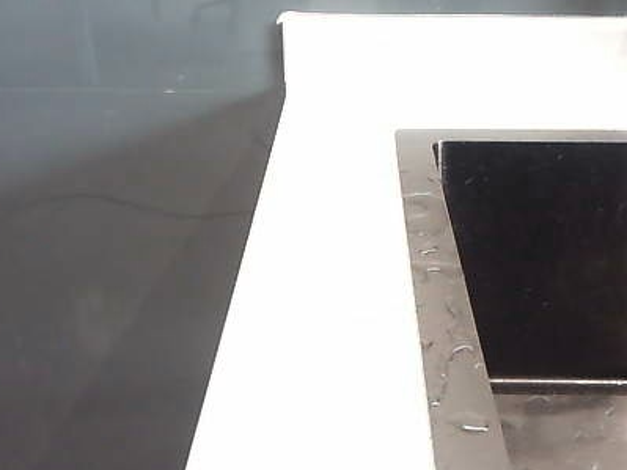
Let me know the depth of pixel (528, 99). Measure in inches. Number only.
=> 22.8
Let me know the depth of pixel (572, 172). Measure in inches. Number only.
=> 19.0
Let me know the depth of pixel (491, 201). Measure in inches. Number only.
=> 19.6
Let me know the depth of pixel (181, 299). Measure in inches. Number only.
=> 28.7
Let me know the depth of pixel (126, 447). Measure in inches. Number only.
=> 32.5
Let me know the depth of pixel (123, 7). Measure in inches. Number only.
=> 23.8
